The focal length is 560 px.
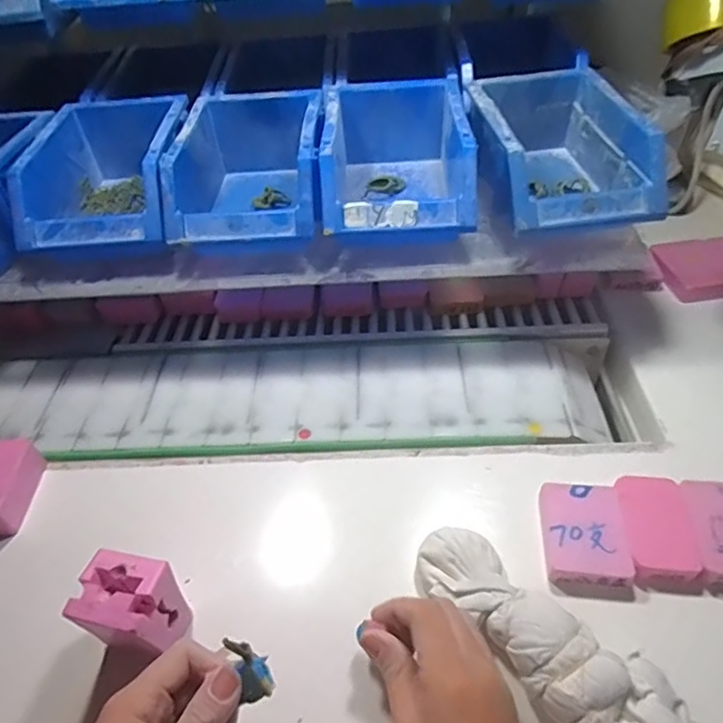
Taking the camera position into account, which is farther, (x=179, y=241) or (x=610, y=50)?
(x=610, y=50)

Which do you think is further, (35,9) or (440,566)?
(35,9)

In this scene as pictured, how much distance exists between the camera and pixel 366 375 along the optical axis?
1.705 feet

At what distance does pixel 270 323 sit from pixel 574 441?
0.321m

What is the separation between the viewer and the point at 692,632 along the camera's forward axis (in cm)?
35.8

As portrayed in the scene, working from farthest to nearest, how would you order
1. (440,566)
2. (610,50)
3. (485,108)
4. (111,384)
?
(610,50) → (111,384) → (485,108) → (440,566)

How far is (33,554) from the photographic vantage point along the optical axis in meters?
0.426

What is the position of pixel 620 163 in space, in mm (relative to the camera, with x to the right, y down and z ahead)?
(217, -166, 474)

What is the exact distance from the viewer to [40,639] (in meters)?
0.378

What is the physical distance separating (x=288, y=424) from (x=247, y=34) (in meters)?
0.446

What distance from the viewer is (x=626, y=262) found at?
461 mm

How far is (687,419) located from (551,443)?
0.414ft

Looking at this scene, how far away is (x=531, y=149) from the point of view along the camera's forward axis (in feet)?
1.861

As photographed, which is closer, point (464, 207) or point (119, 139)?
point (464, 207)

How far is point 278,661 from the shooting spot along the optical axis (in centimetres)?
82.7

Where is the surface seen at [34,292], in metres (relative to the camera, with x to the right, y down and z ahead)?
(-0.284, -0.060, 0.490)

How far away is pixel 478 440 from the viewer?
1.533 feet

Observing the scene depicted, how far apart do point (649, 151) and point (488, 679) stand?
39.2 cm

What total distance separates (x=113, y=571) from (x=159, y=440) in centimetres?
15.8

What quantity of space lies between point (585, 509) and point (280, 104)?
0.452 metres

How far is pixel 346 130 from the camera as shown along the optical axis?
553 mm

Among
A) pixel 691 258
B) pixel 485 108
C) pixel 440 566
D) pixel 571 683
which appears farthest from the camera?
pixel 691 258

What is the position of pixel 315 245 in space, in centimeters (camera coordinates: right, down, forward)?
(-3.9, -10.0, 48.6)
